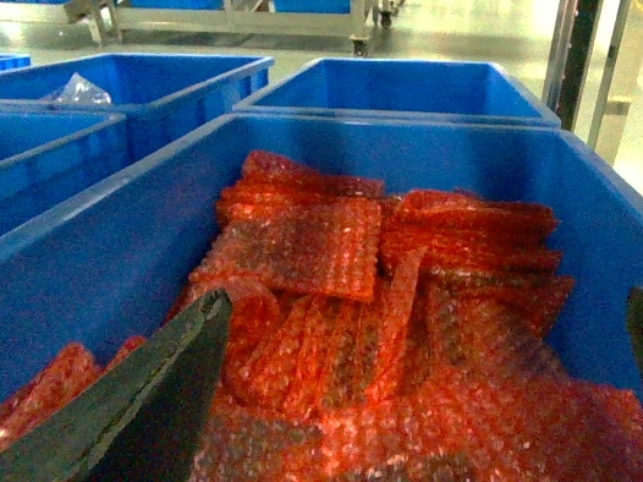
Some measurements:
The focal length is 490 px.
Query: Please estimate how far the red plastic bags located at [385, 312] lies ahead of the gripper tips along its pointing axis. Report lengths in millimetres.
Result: 167 millimetres forward.
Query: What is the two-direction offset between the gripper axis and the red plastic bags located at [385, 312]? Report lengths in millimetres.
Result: 9 millimetres left / 158 millimetres down.
